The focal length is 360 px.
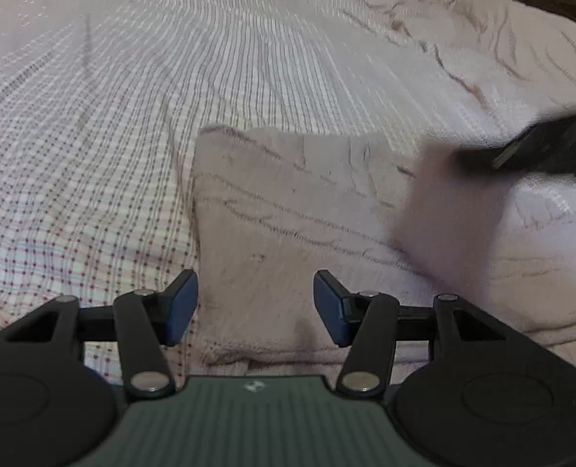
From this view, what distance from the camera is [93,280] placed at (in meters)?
0.155

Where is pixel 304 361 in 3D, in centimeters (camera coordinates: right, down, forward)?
(0.9, 6.1, 16.3)

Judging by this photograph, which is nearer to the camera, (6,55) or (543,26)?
(6,55)

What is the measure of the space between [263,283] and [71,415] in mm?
142

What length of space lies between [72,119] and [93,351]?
0.179m

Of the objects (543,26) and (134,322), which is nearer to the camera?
(134,322)

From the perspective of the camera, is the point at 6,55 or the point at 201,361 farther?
the point at 6,55

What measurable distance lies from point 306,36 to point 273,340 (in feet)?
1.737

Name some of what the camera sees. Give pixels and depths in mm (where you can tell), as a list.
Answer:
- bed (56, 110): 224 mm
- pale pink cable-knit sweater (289, 211)
- held sleeve (449, 216)

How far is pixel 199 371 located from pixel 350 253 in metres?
0.122

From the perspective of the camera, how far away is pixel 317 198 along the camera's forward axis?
0.826ft

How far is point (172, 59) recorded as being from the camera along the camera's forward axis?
33.2 cm

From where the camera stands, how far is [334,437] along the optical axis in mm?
53

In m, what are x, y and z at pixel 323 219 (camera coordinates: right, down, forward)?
(0.023, -0.009, 0.239)

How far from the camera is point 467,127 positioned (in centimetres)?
47.6

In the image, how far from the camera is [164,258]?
0.584 ft

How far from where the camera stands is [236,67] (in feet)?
1.186

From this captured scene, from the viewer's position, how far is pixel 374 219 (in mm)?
257
